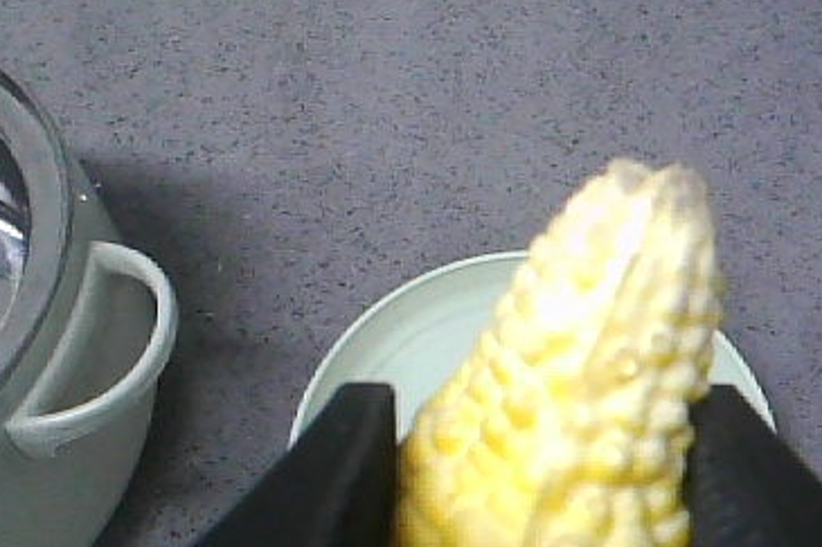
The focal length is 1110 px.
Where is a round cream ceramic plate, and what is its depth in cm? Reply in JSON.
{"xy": [415, 336], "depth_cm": 50.3}
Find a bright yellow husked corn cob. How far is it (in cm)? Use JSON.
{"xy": [539, 543], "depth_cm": 10.2}
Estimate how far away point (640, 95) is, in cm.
61.4
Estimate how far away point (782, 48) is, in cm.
64.1
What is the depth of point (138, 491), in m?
0.46
